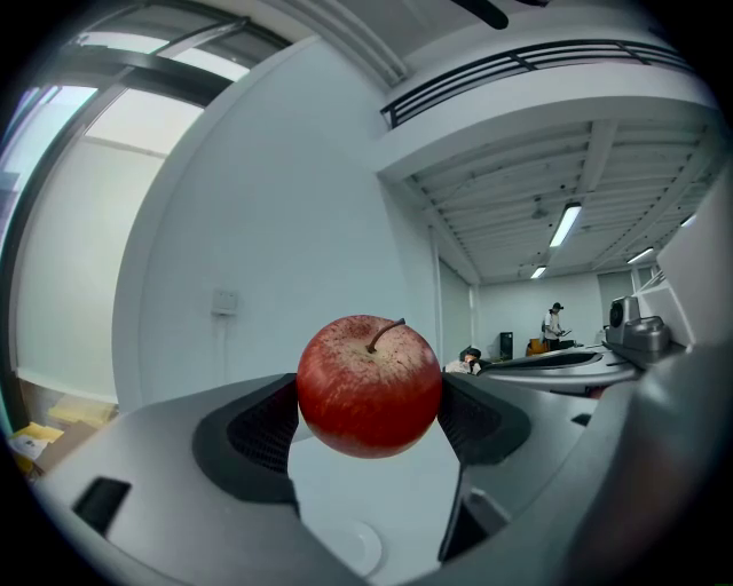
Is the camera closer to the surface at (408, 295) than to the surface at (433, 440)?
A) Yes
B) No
B
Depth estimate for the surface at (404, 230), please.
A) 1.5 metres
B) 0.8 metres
A
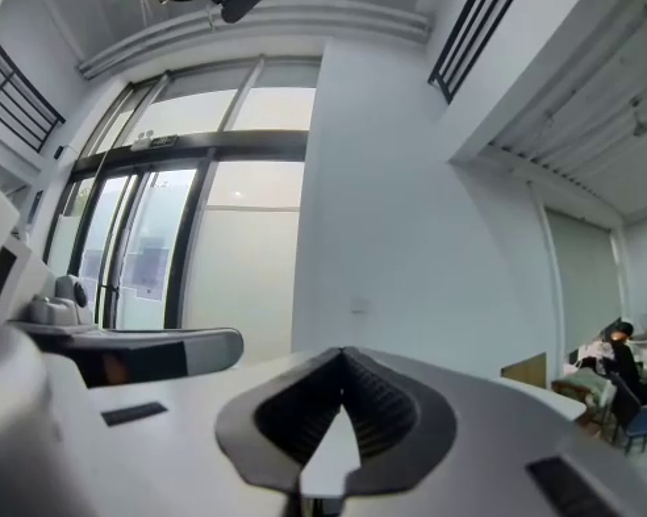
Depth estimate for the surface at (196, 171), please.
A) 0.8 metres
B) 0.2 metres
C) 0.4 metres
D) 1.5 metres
D
